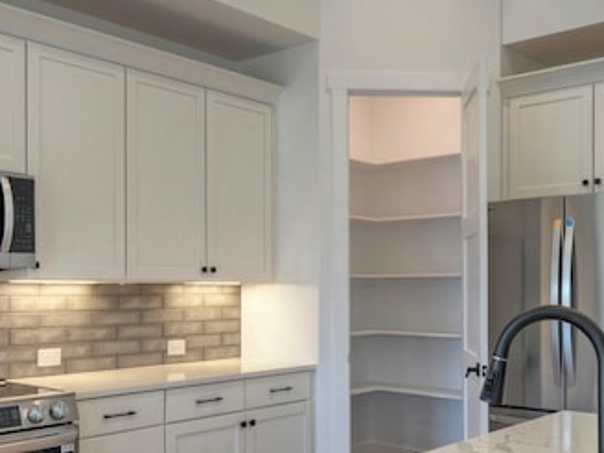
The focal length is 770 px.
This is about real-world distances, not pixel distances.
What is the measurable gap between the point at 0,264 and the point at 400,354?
300 cm

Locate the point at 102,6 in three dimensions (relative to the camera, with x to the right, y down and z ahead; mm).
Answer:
(-924, -1015, 3642)

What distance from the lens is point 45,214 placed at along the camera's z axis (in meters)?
3.12

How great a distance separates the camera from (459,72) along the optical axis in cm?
407

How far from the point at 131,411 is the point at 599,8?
294 centimetres

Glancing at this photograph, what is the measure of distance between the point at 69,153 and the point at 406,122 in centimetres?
260

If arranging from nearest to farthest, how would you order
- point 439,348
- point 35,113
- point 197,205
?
point 35,113 < point 197,205 < point 439,348

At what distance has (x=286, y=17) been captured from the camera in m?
3.90

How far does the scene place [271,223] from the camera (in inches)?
163

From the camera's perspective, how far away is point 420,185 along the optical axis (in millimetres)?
5130

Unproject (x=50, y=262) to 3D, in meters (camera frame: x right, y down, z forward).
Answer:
(-1.01, 0.15, 3.12)

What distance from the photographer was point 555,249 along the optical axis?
140 inches

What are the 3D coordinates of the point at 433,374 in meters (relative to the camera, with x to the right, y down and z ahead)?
(0.87, 0.98, 5.03)

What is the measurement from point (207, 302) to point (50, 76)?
58.7 inches

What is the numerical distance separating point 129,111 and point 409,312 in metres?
2.47

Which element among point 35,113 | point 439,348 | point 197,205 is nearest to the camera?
point 35,113

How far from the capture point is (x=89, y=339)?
3.54 m

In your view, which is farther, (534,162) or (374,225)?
(374,225)

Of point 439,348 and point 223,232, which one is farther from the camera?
point 439,348

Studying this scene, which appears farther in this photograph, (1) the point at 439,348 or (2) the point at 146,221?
(1) the point at 439,348

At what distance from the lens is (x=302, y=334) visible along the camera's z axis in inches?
158

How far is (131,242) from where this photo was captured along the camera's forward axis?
3421 millimetres

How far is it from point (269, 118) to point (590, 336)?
122 inches
